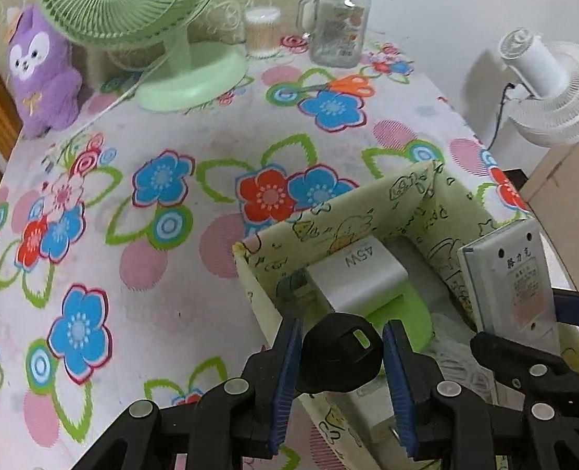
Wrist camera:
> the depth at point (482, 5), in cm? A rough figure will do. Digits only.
47
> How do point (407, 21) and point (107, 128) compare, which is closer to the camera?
point (107, 128)
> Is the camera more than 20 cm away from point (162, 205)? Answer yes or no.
Yes
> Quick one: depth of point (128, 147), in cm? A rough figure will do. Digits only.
36
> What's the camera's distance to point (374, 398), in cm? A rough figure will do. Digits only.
18
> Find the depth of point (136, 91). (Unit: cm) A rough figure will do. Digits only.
41
